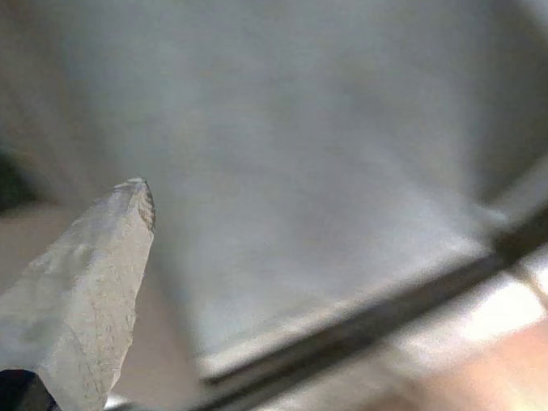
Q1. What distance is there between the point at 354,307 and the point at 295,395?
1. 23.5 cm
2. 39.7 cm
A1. 1

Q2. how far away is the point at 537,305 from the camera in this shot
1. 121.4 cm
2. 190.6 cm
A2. 1

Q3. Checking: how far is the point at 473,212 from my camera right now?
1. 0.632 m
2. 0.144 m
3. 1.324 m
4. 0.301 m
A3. 3

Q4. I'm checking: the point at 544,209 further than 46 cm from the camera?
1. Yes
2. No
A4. 1

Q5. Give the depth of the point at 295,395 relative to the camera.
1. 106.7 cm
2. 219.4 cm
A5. 1

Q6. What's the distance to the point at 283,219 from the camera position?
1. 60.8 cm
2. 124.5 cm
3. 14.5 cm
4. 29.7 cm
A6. 2

